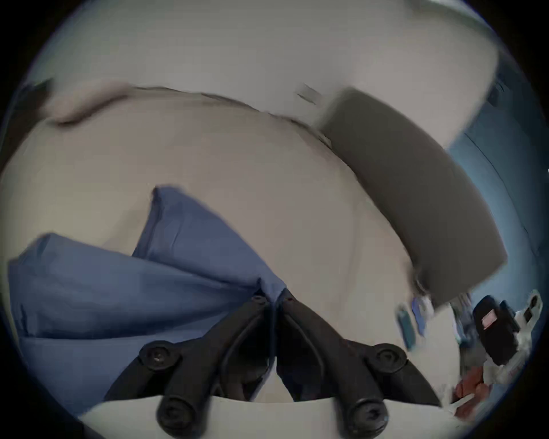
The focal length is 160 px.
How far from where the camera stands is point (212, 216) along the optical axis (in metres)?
0.25

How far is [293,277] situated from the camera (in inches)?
10.62

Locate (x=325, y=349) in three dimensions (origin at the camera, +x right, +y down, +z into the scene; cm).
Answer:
(2.1, 5.2, 5.0)

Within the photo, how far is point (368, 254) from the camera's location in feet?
1.39

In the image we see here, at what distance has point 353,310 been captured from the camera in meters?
0.28

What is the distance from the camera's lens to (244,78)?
0.73 metres

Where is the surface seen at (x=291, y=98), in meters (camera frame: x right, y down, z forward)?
(0.118, -0.863, 0.937)

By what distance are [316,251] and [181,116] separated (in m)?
0.62

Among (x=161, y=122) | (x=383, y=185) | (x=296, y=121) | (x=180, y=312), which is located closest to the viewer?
(x=180, y=312)

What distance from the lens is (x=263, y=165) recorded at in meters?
0.45

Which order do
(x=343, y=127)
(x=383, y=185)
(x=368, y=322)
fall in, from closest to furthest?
(x=368, y=322), (x=383, y=185), (x=343, y=127)

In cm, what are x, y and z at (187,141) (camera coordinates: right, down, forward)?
(-23.4, -21.1, 36.5)

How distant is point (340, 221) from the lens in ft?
1.48

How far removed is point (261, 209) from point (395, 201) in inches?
27.80

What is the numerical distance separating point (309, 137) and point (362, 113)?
38.0cm

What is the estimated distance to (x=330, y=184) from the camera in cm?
57.8

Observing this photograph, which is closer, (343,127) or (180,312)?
(180,312)

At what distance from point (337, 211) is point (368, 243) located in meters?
0.15

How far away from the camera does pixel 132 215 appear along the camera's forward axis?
19.5 centimetres

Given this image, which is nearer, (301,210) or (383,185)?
(301,210)

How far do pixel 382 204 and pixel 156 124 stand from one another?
3.305 feet

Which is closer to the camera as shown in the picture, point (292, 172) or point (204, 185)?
point (204, 185)

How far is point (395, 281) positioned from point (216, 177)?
611mm
